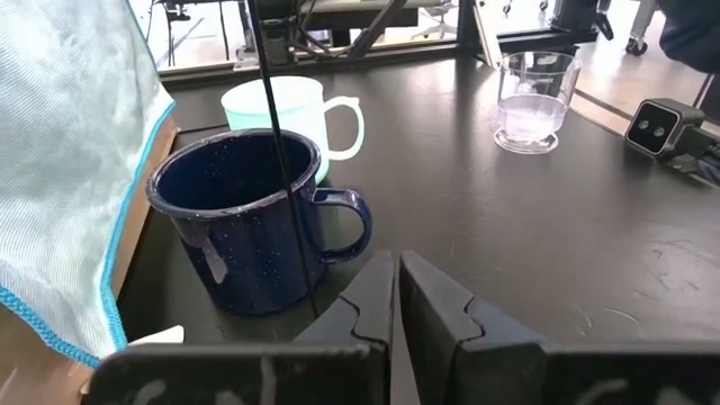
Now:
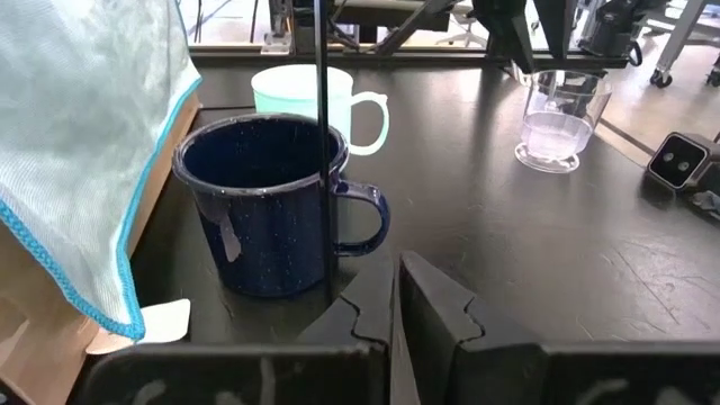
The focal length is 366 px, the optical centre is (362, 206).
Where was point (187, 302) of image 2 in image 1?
[180, 328]
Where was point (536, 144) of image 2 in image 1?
[513, 128]
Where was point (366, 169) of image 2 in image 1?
[348, 172]
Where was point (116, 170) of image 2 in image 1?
[93, 206]
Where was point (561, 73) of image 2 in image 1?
[530, 55]
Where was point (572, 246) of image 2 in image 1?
[558, 225]
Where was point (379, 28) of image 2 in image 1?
[352, 30]
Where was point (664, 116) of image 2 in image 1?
[643, 83]
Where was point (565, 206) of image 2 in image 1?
[548, 186]
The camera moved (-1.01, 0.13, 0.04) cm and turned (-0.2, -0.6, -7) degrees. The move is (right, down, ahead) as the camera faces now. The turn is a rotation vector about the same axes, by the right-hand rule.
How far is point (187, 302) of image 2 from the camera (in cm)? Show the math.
Same point in image 1: (180, 328)
Lens distortion: small
With the camera's turn undone = (180, 328) rotated by (0.2, 0.6, 7) degrees = (172, 303)
Disparity in x = 172 - 187 = -15 px
Pixels from centre = 172 - 362 = -190 px
Depth = (focal length * move right - pixels from centre * move ahead) / disparity = (366 * (-1.01) - (-190) * 0.04) / (-15) = (-369.66 - (-7.6)) / (-15) = -362.06 / (-15) = 24.1 cm
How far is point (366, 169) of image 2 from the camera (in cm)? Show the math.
Same point in image 1: (348, 172)
Lens distortion: small
With the camera's turn undone = (348, 172) rotated by (0.2, 0.6, 7) degrees = (356, 170)
Disparity in x = 356 - 366 = -10 px
Pixels from centre = 356 - 362 = -6 px
Depth = (focal length * move right - pixels from centre * move ahead) / disparity = (366 * (-1.01) - (-6) * 0.04) / (-10) = (-369.66 - (-0.24)) / (-10) = -369.42 / (-10) = 36.9 cm
